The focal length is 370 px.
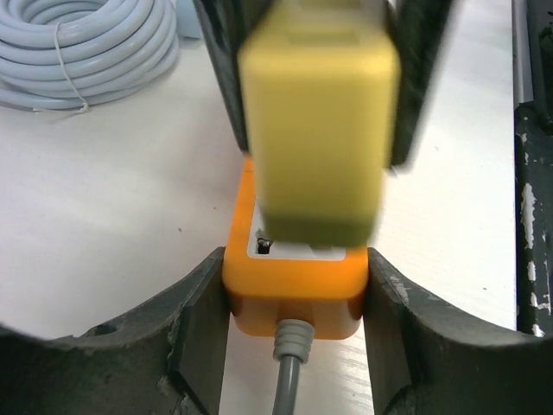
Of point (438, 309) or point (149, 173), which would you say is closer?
point (438, 309)

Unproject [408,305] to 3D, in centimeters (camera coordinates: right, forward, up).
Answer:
(3.1, 8.5, -2.3)

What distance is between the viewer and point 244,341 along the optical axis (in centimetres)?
16.2

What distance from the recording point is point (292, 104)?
59mm

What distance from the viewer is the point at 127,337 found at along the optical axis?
0.069 meters

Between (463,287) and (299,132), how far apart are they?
160 millimetres

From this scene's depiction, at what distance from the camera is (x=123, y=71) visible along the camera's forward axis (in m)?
0.208

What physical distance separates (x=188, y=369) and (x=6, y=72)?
0.193 metres

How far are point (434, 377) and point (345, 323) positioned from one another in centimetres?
6.1

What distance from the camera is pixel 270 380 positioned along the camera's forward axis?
0.507 feet

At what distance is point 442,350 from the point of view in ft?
0.197

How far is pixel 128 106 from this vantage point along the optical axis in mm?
227

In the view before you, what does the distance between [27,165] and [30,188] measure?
16mm

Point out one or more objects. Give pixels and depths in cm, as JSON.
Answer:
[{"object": "orange plastic socket strip", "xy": [294, 294], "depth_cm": 11.4}]

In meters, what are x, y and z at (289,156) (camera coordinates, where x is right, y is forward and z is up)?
(0.002, 0.066, 0.009)

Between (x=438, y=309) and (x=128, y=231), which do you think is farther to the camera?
(x=128, y=231)

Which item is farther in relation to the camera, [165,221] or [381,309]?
[165,221]

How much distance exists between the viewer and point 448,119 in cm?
24.5
